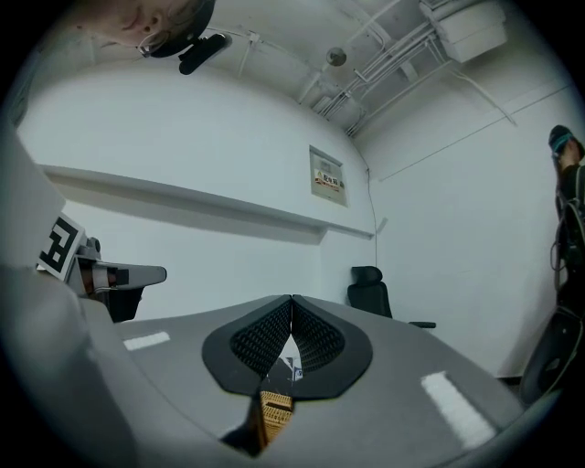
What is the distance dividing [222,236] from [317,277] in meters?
0.742

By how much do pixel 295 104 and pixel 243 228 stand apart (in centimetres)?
153.7

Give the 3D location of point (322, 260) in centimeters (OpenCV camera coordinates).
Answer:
(22.7, 24.7, 104.3)

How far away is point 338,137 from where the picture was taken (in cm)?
151.8

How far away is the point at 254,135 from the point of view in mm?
862

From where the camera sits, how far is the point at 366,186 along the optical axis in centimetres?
150.6

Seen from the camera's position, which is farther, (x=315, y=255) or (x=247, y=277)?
(x=315, y=255)

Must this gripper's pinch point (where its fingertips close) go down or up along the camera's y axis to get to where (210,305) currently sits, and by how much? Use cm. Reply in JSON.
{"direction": "down", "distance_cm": 36.6}

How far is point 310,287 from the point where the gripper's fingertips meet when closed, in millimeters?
954

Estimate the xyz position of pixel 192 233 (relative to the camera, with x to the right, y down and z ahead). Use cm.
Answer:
(-56.2, 2.9, 66.7)

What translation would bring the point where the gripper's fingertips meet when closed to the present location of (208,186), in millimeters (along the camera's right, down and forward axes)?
(-430, -269, 526)

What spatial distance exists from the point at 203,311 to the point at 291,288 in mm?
555

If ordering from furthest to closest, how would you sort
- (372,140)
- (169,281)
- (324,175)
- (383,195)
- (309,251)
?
(372,140)
(383,195)
(324,175)
(309,251)
(169,281)

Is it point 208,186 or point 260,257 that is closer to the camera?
point 208,186

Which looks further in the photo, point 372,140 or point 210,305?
point 372,140

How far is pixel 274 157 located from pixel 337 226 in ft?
2.332

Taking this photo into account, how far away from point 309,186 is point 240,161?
0.510 m

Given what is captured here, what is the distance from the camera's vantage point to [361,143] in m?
1.663

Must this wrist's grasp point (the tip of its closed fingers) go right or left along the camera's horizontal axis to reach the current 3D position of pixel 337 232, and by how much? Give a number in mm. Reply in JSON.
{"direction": "right", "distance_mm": 377}

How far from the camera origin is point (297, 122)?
45.82 inches

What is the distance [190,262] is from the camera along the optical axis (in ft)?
2.055

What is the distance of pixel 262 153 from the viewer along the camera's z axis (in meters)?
0.860

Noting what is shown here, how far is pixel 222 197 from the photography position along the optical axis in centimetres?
67.7

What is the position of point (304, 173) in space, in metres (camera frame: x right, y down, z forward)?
(0.090, -0.425, 1.011)

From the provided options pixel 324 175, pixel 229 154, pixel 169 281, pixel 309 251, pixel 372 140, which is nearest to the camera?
pixel 169 281

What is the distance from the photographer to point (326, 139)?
1348 mm

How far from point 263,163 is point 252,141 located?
19.7cm
